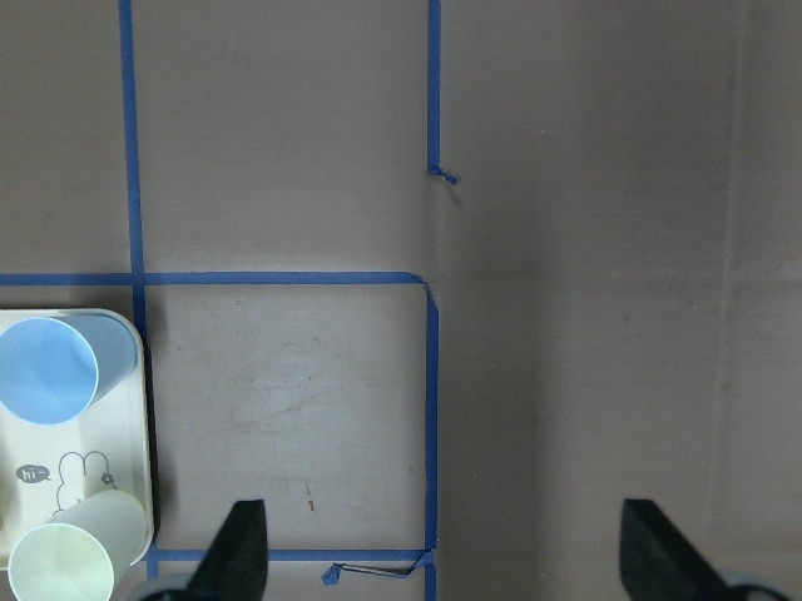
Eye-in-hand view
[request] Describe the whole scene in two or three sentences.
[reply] The camera looks down on a grey-brown surface marked with lines of blue tape, some with loose or twisted ends. At the left edge, a light blue cup and a white cup lie on their sides on a white tray that has a simple line drawing and a 'hi' speech bubble. Two dark gripper fingers show at the bottom of the view, and the right side of the surface is mostly empty.
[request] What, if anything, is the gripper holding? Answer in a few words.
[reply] Nothing; it's empty.
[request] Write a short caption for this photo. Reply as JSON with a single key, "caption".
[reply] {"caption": "Two cups on a white tray beside blue tape lines on a grey-brown surface"}
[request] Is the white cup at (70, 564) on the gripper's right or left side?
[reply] left
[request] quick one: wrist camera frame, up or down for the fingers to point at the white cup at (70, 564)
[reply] down
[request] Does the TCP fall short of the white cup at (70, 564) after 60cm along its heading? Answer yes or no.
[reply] No.
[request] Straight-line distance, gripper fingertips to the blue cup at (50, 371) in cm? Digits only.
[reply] 40.4
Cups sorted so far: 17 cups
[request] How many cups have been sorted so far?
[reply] So far, 17 cups have been sorted.
